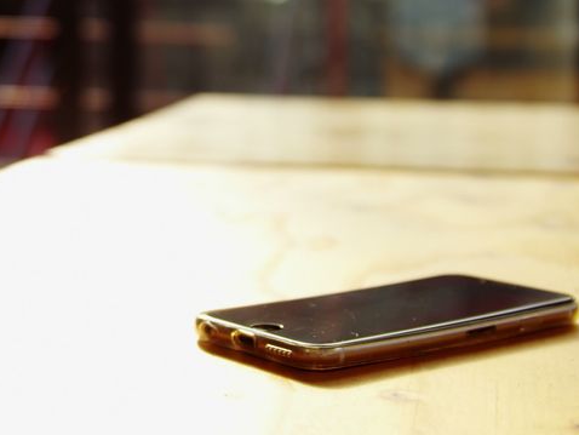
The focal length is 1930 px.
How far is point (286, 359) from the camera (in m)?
0.73
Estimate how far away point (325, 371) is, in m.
0.72
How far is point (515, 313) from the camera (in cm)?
77.6
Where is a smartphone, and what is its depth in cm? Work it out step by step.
Location: (387, 321)
Opposite edges: (200, 337), (577, 303)
Size in pixels = √((577 − 200)² + (337 − 303)²) = 379 px
Physical size ≈ 15.0 cm
Depth = focal length × physical size / size in pixels = 1930 × 15.0 / 379 = 76.4 cm
